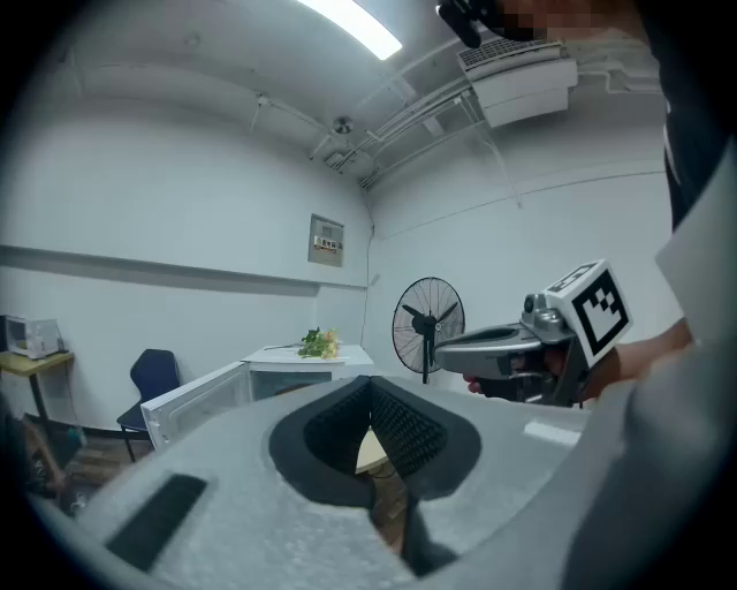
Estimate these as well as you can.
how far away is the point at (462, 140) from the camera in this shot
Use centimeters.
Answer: about 158.8 centimeters
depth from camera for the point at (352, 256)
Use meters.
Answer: about 2.248 meters
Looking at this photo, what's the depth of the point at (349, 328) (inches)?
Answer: about 84.2 inches
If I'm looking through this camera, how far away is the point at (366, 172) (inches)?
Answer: about 91.5 inches
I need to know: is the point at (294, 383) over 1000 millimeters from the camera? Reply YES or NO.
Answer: NO
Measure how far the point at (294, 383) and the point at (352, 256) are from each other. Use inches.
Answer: about 69.3 inches
